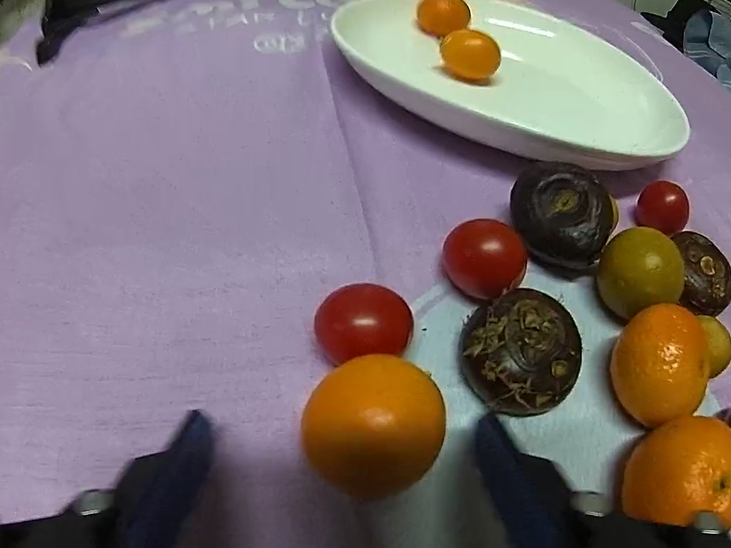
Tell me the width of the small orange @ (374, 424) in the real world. 35 millimeters
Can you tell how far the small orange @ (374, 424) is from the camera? 99 millimeters
